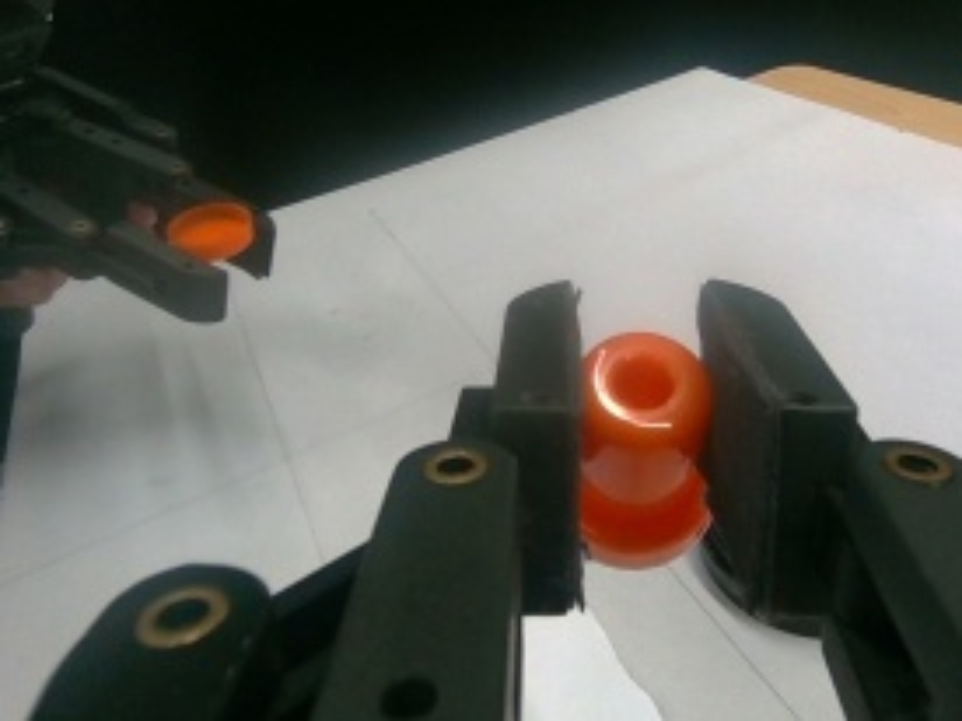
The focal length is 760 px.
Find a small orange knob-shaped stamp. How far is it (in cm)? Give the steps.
Position in the image: (648, 390)
Edge pixels: (645, 334), (645, 565)
Size in the image = 565 - 334 = 231 px
True size ≈ 3.0 cm
Distance = focal length · true size / size in the image = 760 · 3.0 / 231 = 9.9 cm
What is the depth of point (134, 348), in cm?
37.5
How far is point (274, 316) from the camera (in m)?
0.38
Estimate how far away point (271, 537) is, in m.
0.26
